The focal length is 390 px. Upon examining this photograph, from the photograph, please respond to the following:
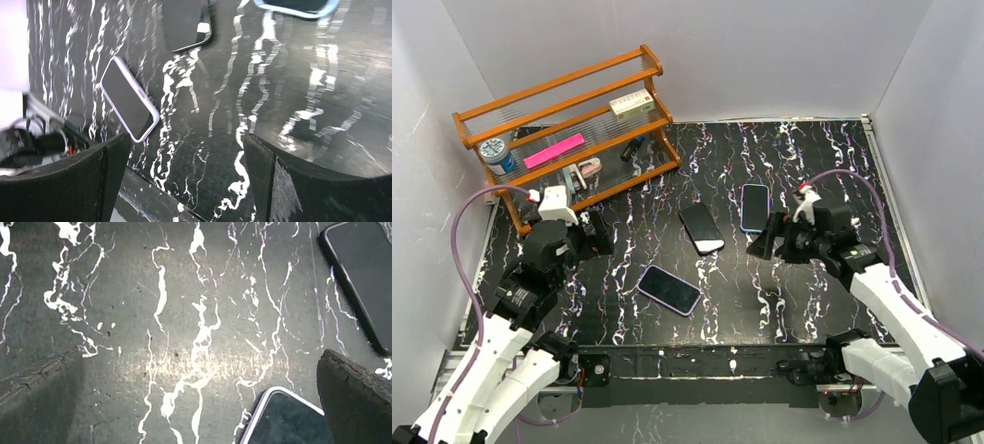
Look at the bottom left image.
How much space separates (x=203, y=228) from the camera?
390 mm

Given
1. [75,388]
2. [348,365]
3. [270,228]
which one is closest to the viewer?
[348,365]

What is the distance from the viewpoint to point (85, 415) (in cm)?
33.0

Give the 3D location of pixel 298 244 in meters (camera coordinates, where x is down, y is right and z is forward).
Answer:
(-0.094, 0.110, 0.408)

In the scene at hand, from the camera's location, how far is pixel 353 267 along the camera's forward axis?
401 mm

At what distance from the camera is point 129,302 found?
0.358 m

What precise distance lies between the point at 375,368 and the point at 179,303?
20.9 cm

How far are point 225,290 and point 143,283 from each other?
79 millimetres

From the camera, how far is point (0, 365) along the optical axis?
1.068 ft

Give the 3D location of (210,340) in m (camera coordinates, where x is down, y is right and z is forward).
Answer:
(0.007, 0.014, 0.365)

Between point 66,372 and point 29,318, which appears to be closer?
point 66,372

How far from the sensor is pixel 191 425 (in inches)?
13.57

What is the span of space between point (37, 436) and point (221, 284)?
0.945 feet

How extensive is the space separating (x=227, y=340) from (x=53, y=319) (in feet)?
0.515

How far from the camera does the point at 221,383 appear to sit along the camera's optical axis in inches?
14.11

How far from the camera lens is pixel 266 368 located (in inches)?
14.56

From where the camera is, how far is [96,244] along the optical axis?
0.364 m

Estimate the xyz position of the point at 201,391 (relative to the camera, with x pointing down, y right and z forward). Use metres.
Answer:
(0.052, 0.005, 0.353)

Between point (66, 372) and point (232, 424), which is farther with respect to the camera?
point (232, 424)

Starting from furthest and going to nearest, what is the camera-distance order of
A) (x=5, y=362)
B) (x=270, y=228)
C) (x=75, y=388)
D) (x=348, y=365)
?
1. (x=270, y=228)
2. (x=5, y=362)
3. (x=75, y=388)
4. (x=348, y=365)

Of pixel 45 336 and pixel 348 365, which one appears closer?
pixel 348 365

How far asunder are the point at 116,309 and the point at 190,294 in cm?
7.0

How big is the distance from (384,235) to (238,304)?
189mm
